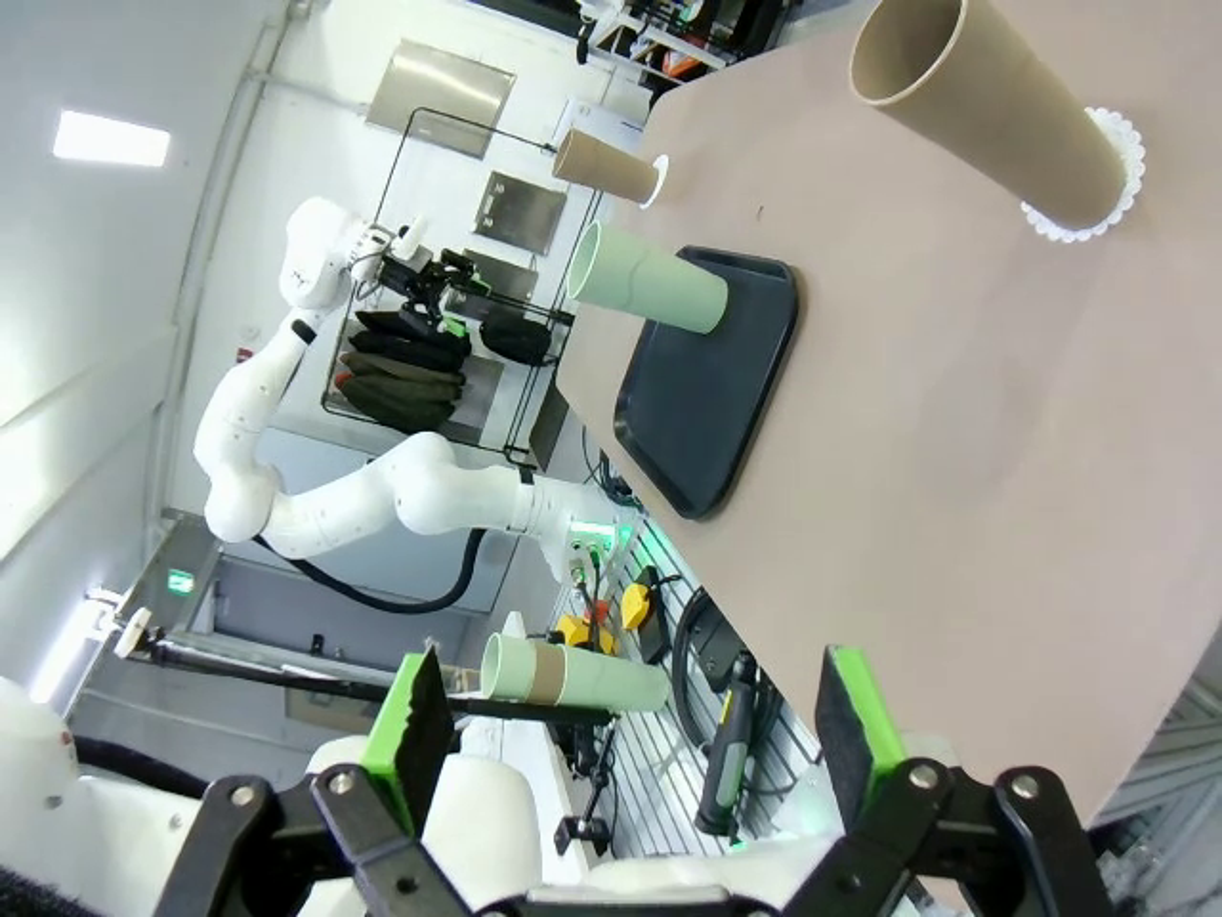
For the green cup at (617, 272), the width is 0.070 metres.
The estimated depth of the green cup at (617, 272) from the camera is 0.666 metres.
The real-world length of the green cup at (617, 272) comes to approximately 0.175 metres.
